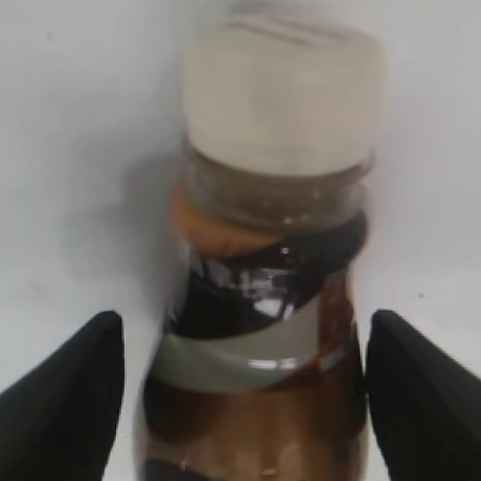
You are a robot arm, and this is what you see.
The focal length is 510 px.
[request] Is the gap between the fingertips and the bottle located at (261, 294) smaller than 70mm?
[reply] Yes.
